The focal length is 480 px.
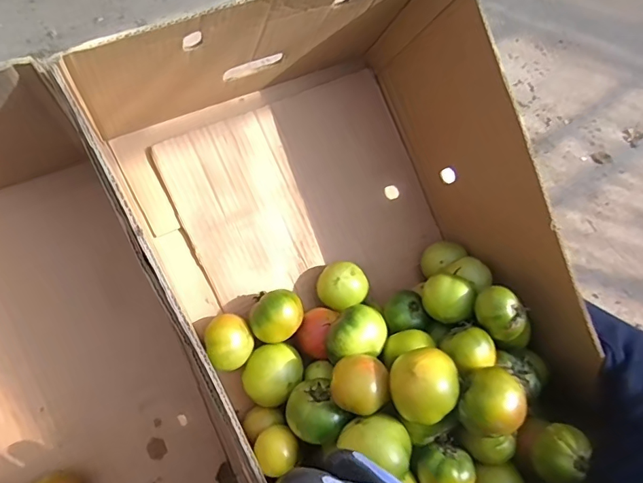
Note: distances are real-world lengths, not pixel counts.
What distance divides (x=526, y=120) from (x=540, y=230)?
0.648m

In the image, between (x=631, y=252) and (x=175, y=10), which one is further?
(x=175, y=10)

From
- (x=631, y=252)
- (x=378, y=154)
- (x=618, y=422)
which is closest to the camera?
(x=618, y=422)

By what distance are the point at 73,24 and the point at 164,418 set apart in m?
0.989

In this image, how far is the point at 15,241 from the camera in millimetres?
508

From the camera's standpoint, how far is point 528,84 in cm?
106.3

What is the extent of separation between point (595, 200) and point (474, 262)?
485 mm

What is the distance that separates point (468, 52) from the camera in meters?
0.458

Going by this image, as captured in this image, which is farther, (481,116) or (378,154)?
(378,154)

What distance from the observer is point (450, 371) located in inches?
16.79

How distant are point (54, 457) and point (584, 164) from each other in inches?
38.59

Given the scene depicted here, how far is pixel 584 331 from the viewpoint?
17.62 inches

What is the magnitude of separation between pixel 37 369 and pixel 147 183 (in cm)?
22.9

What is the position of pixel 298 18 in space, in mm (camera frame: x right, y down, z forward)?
(-21, -205, 436)

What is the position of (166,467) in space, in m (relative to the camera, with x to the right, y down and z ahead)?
(-0.167, 0.245, 0.515)

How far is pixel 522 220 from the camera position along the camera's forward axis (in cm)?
47.5

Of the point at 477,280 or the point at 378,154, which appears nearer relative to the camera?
the point at 477,280

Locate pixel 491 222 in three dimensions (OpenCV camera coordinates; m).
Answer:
(0.189, -0.022, 0.528)

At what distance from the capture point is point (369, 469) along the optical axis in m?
0.303

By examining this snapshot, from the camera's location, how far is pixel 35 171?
1.690 ft

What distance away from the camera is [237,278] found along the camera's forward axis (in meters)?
0.543

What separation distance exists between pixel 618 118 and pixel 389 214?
71.6cm

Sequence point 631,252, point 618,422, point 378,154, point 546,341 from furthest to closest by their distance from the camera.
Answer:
point 631,252, point 378,154, point 546,341, point 618,422
